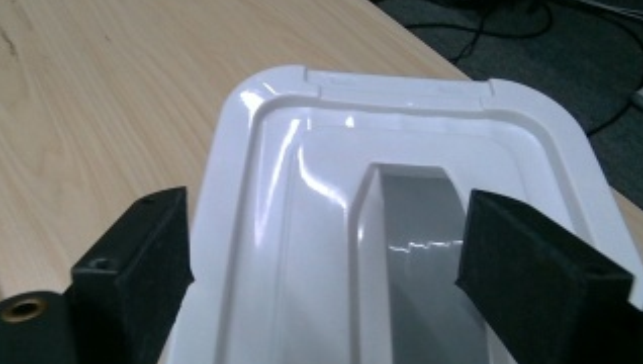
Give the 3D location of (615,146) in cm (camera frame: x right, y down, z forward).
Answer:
(86.6, -10.5, 137.4)

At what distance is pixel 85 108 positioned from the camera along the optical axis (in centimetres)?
36.0

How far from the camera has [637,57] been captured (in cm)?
162.4

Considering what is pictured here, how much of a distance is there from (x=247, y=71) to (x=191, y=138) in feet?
0.300

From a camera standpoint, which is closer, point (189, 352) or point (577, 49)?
point (189, 352)

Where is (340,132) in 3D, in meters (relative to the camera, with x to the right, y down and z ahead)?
(0.009, -0.023, 0.209)

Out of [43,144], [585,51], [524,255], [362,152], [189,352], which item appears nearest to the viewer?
[524,255]

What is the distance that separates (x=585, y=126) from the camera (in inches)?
55.45

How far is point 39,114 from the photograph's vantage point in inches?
13.83

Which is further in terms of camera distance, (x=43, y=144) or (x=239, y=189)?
(x=43, y=144)

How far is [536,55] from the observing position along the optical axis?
61.95 inches

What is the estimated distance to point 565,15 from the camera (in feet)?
5.665

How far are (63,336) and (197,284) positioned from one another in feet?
0.329

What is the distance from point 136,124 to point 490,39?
1.517 meters

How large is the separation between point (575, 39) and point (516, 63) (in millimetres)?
294

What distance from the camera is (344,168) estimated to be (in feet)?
0.653

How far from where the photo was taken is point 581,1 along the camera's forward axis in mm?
1767

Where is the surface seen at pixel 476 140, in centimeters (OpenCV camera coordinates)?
(7.4, -2.0, 21.9)

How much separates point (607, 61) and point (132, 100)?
67.47 inches

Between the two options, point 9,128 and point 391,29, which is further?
point 391,29

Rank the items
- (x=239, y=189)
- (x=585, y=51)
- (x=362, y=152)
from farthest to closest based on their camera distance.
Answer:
(x=585, y=51), (x=362, y=152), (x=239, y=189)

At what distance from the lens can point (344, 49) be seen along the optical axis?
1.425ft

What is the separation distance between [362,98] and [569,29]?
1.787 m
